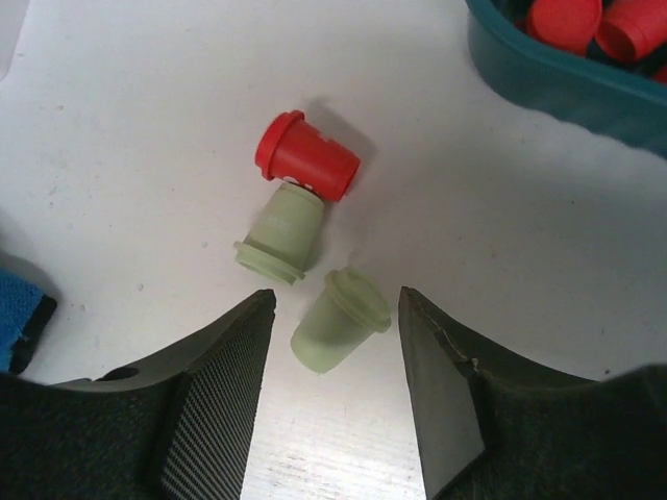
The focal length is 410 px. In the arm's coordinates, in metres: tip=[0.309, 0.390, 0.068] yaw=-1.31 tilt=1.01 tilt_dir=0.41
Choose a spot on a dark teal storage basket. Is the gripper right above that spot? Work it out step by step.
Dark teal storage basket: at (619, 104)
Where the gripper would land: (337, 301)
Gap right in the picture: about 0.104 m
Gap up in the picture: about 0.067 m
Picture right, in the arm's axes = (cos(yaw), sin(yaw)) = (cos(-1.31), sin(-1.31)) = (0.258, -0.966)
Picture up, in the arm's axes = (-sin(yaw), cos(yaw)) = (0.966, 0.258)
Move = gap right * picture right + gap up * picture up = 0.104 * (0.258, -0.966) + 0.067 * (0.966, 0.258) = (0.092, -0.083) m
Target = tip + move = (0.309, 0.390) + (0.092, -0.083) = (0.401, 0.307) m
Distance to move = sqrt(0.092^2 + (-0.083)^2) = 0.124 m
Lined up (within 0.02 m)? 0.124 >= 0.02, so no
